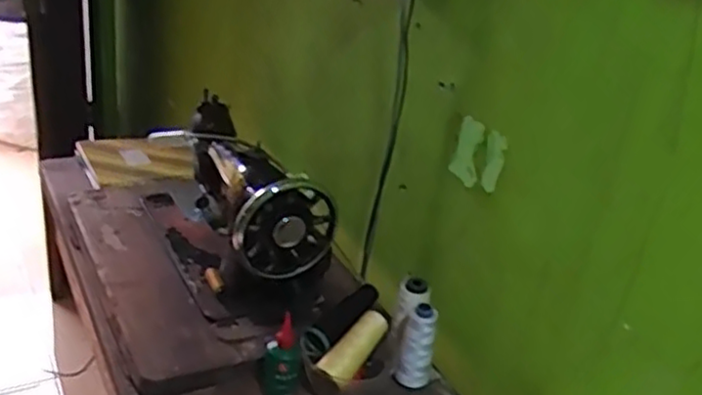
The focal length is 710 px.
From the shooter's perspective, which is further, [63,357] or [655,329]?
[63,357]

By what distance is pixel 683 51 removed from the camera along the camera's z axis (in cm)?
63.4

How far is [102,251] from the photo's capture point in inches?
42.62

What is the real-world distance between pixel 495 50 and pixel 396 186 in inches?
10.80

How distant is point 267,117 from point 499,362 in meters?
0.754

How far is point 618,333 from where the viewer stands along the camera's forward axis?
0.742 meters

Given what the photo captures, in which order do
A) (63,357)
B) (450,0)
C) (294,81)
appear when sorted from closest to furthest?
(450,0), (294,81), (63,357)

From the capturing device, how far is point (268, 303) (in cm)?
99.5

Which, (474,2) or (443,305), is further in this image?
(443,305)

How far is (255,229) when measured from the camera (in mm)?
886

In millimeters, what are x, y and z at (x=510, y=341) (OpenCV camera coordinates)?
(197, 178, 875)

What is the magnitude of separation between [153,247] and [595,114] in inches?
26.90

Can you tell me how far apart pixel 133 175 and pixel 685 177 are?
973 mm

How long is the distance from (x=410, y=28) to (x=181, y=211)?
1.663 feet

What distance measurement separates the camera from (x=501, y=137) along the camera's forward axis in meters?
0.874

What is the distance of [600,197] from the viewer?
757mm

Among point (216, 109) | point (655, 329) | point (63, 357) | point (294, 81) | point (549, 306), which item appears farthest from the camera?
point (63, 357)

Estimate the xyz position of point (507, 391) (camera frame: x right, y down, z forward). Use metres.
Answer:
(0.195, 0.241, 0.884)

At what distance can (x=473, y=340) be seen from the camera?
36.96 inches

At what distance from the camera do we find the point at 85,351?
79.06 inches

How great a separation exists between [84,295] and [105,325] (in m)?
0.113

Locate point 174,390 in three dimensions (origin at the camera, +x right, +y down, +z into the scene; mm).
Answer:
(-215, 235, 865)

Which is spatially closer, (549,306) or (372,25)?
(549,306)
